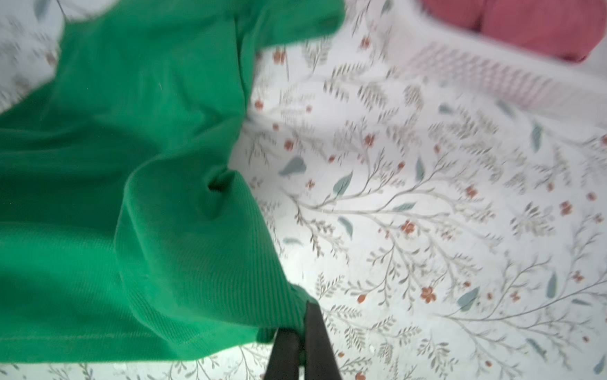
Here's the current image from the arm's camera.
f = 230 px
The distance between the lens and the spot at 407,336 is 27 centimeters.
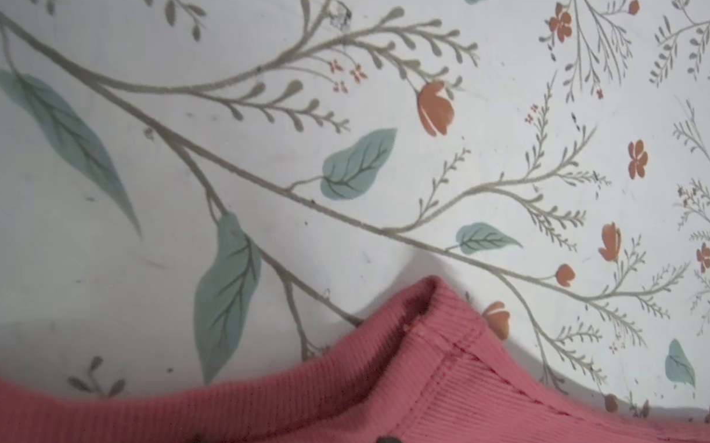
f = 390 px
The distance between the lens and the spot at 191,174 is 9 centimeters.
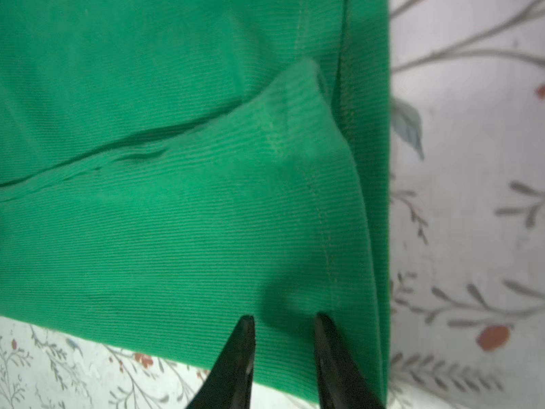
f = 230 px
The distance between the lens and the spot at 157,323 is 13 centimeters.
